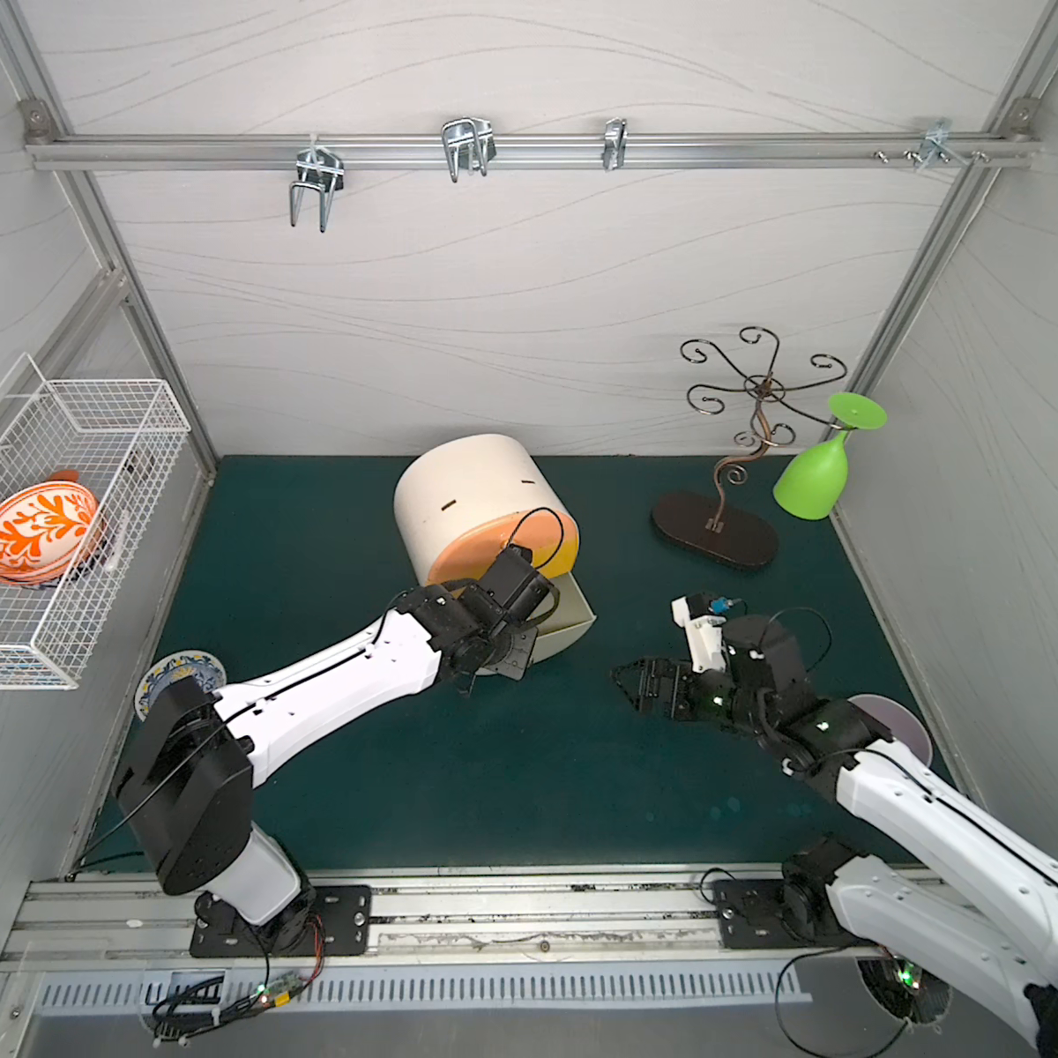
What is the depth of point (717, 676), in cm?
71.2
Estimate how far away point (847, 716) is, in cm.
59.5
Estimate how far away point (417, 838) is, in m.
0.864
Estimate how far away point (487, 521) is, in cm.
81.4
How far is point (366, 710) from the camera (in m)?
0.539
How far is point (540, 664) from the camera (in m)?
0.940
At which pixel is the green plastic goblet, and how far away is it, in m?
(811, 488), 0.888 m
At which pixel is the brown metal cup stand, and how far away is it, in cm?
(718, 530), 111.4 cm
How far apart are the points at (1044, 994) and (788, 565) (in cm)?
69.1
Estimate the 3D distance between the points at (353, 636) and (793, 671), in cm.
41.7
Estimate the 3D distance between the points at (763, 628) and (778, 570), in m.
0.547
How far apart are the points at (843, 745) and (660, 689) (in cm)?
19.3
